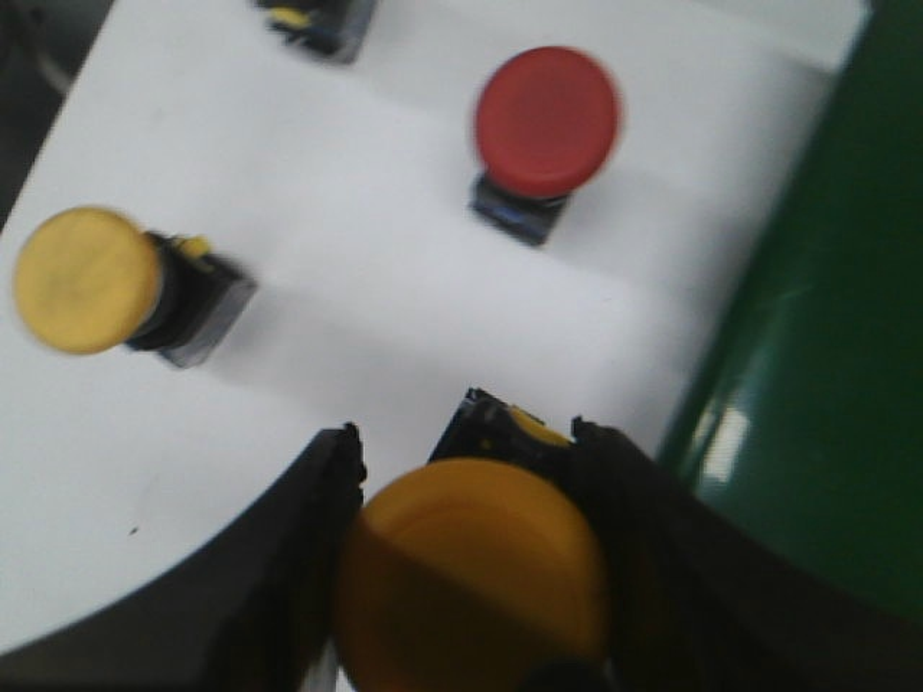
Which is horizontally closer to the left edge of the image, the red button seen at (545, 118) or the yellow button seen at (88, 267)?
The yellow button
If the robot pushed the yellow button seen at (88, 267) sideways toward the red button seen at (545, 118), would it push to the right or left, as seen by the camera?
Right
